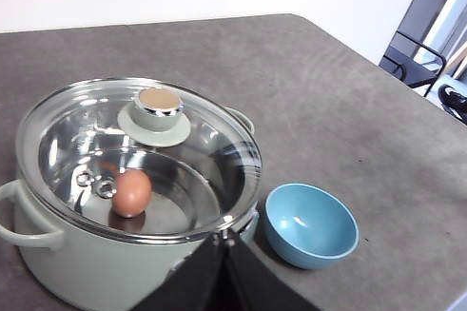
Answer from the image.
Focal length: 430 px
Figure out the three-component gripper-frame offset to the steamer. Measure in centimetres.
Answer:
left: 9.9 centimetres; down: 13.4 centimetres; forward: 18.9 centimetres
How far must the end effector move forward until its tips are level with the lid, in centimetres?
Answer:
roughly 38.2 centimetres
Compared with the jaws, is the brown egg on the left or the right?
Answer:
left
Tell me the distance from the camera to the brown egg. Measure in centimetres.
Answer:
roughly 47.1 centimetres
